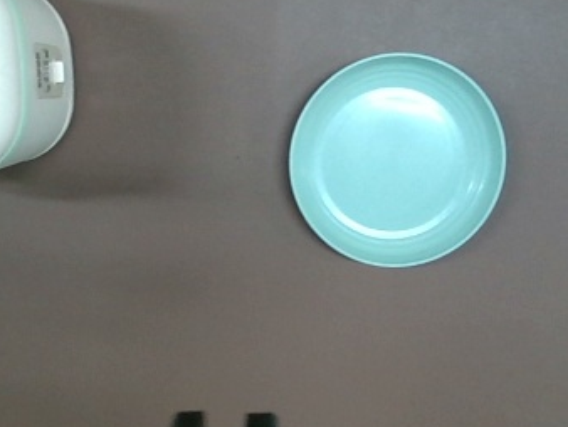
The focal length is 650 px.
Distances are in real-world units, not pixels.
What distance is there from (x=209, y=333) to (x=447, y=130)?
0.31m

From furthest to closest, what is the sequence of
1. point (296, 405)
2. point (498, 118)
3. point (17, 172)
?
point (296, 405)
point (17, 172)
point (498, 118)

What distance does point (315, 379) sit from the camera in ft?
2.17

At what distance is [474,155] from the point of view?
605mm

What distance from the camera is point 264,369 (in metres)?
0.66

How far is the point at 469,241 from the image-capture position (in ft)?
2.08

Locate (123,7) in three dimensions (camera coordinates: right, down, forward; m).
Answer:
(-0.149, -0.192, 0.597)

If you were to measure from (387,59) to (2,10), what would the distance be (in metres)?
0.32

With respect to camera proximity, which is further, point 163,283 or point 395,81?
point 163,283

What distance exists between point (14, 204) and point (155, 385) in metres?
0.23

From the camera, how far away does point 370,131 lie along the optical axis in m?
0.61

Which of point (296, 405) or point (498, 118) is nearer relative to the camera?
point (498, 118)

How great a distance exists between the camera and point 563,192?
24.56 inches

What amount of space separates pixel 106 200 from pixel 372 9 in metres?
0.31

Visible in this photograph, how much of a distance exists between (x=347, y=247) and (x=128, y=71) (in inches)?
10.46

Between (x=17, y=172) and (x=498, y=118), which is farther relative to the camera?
(x=17, y=172)

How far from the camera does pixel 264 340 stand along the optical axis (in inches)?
25.72

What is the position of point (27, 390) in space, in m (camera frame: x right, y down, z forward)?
(-0.266, 0.184, 0.666)

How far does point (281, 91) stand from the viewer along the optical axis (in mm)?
609

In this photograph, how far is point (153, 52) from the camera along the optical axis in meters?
0.60

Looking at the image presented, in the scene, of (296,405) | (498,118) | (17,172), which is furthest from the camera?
(296,405)

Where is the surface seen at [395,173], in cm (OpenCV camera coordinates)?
(10.5, -3.7, 61.4)

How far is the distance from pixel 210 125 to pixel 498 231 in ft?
0.97
